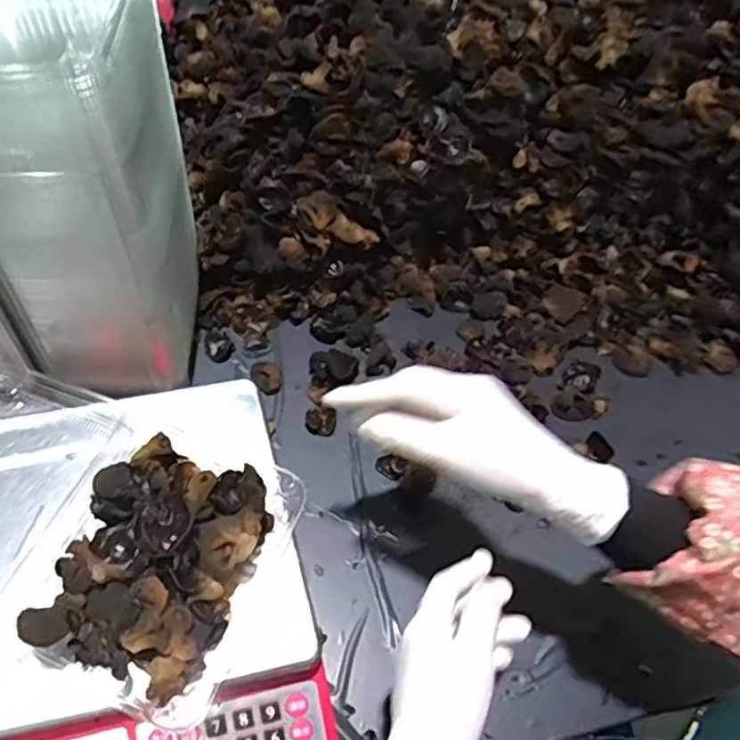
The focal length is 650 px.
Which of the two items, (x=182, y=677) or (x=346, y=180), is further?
(x=346, y=180)

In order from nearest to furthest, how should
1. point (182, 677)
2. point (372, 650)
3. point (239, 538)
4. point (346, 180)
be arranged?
1. point (182, 677)
2. point (239, 538)
3. point (372, 650)
4. point (346, 180)

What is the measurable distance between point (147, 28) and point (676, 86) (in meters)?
0.514

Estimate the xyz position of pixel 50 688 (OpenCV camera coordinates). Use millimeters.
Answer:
(-194, 194, 363)

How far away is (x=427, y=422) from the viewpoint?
16.37 inches

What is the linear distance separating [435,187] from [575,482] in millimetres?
356

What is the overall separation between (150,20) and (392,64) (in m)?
0.285

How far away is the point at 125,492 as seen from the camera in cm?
39.4

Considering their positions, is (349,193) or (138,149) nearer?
(138,149)

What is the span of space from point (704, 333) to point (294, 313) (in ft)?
1.419

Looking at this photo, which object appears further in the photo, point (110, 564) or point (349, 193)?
point (349, 193)

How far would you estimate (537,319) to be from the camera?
72.9cm

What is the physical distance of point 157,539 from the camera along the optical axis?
0.371m

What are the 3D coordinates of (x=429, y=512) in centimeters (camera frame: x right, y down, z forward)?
(5.1, 12.8, 58.7)

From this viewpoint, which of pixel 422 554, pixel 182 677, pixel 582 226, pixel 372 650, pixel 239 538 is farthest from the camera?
pixel 582 226

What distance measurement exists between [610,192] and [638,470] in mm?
294

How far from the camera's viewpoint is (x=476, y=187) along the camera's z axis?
72.8 centimetres

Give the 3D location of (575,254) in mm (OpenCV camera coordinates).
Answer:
(219, -124, 750)

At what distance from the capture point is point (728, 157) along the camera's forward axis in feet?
2.323

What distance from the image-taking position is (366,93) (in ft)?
2.184

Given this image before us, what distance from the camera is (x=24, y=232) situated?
430mm

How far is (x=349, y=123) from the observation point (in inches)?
25.97

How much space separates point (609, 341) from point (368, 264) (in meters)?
0.263
